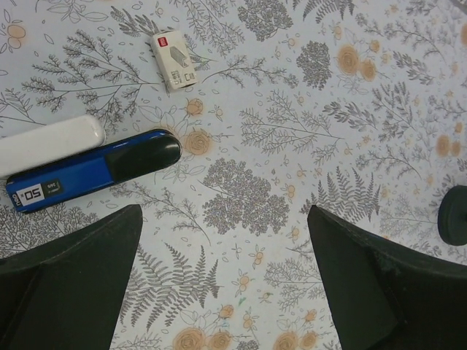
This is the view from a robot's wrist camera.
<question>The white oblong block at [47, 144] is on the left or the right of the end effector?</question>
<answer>left</answer>
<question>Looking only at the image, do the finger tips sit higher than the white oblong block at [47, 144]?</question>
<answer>no</answer>
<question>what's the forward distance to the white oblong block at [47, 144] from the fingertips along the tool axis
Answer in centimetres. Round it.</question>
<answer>8 cm</answer>
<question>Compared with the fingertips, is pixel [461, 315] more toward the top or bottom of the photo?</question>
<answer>bottom</answer>
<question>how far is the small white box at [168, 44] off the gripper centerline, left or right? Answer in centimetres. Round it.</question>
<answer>6 cm left</answer>
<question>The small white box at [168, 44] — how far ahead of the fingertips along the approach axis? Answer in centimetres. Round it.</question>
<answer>20 cm</answer>
